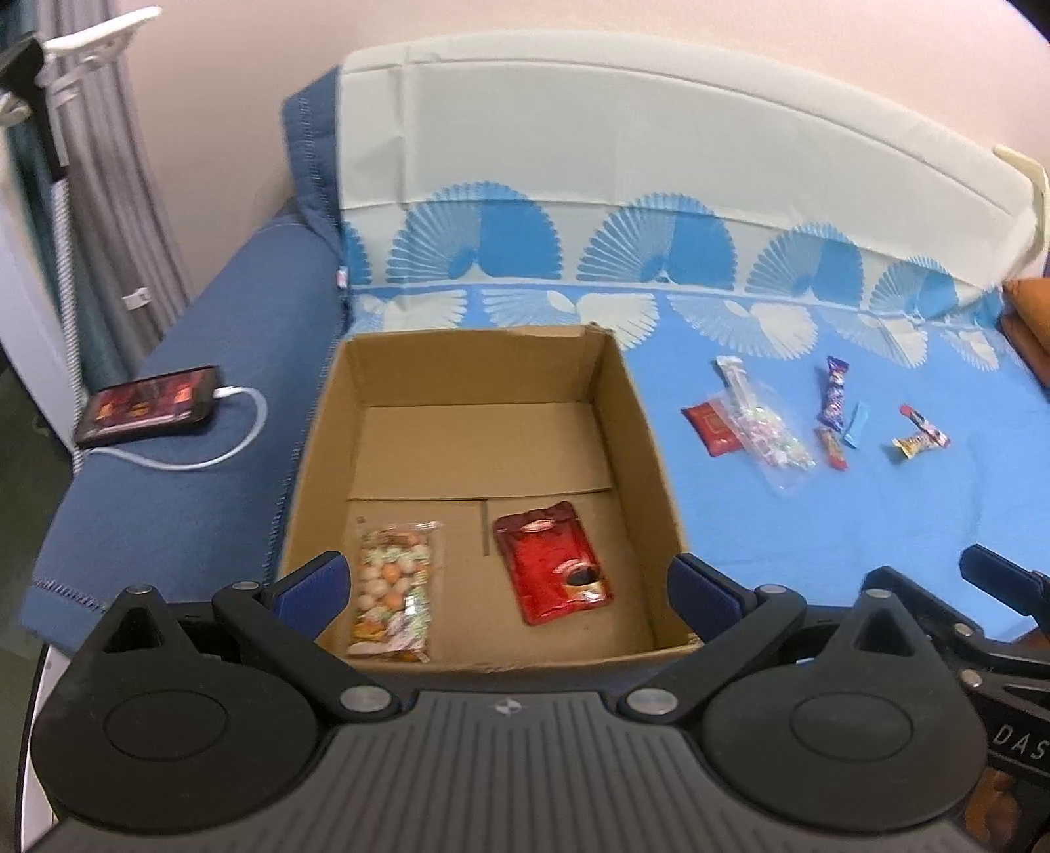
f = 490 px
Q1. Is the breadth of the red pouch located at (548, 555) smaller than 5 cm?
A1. nope

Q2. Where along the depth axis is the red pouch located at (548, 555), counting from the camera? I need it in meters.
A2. 0.412

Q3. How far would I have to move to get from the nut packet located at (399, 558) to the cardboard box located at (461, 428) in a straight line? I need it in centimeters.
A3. 18.0

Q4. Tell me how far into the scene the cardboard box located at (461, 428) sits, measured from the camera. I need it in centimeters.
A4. 53.0

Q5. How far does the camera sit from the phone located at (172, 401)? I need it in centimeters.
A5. 35.6

